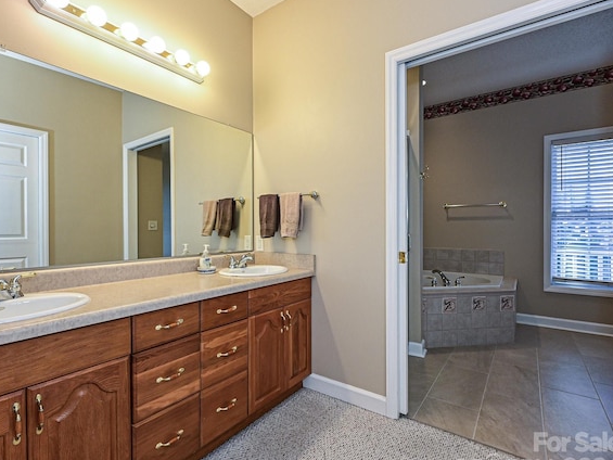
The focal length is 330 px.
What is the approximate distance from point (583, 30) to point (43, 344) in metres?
3.80

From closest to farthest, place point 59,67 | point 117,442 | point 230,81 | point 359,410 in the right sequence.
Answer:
point 117,442 → point 59,67 → point 359,410 → point 230,81

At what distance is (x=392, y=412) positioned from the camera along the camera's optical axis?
6.24 feet

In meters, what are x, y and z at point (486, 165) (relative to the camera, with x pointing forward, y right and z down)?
(3.94, 2.12, -0.76)

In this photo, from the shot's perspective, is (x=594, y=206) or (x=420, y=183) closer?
(x=420, y=183)

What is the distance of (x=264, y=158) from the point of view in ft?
8.14

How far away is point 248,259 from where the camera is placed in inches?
90.7

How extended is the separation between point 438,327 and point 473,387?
0.77 m

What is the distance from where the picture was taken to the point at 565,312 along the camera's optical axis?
138 inches

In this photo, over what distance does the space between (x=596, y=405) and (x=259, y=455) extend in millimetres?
2053

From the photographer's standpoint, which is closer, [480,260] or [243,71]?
[243,71]

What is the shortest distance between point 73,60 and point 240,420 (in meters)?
1.97

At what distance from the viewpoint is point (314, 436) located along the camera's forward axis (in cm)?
172

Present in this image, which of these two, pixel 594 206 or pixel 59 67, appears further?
pixel 594 206

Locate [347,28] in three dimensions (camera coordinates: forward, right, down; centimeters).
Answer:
(207, 25, -125)

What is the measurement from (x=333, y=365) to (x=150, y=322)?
1.30 meters

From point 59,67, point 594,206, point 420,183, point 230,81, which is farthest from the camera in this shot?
point 594,206

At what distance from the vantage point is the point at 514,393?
2.18 m

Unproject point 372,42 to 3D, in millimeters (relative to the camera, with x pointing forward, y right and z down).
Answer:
(1973, 389, -1106)

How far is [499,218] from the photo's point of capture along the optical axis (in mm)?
3865

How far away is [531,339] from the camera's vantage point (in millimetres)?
3225

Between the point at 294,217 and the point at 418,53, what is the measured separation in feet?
3.84

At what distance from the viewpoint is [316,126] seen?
2.20 m
